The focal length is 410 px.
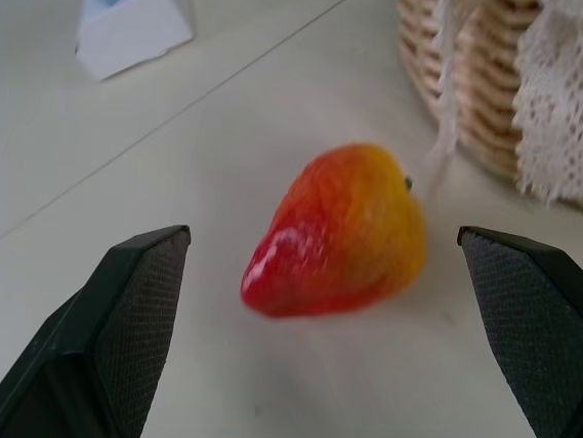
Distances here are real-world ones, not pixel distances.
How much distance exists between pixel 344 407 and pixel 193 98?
0.208 metres

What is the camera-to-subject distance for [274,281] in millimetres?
139

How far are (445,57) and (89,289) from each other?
0.137 m

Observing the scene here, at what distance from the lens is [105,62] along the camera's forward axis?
0.996ft

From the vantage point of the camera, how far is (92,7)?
0.938 feet

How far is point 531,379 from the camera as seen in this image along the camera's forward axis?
7.4 cm

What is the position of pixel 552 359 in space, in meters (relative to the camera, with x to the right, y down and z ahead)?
(0.044, 0.024, 0.068)

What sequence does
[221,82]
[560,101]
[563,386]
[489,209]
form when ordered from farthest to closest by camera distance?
[221,82] → [489,209] → [560,101] → [563,386]

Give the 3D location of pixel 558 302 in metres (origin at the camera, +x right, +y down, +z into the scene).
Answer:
(0.044, 0.014, 0.066)

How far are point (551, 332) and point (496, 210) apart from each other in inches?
4.04

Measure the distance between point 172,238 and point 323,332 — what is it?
82 mm

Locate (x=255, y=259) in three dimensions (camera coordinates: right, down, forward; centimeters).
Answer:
(-1.3, 1.4, 14.3)

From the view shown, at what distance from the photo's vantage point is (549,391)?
0.069 metres

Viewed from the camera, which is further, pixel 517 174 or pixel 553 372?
pixel 517 174

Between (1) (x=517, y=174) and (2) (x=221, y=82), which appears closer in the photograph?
(1) (x=517, y=174)

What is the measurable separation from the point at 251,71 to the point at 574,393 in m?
0.243

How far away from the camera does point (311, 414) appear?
14.0 centimetres

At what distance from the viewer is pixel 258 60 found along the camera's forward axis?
263mm

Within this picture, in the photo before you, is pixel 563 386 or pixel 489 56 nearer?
pixel 563 386

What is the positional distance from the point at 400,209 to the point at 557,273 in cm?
6.3

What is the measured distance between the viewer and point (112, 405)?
63 mm

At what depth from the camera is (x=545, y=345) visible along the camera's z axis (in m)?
0.070

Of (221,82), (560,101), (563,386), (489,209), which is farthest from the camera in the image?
(221,82)
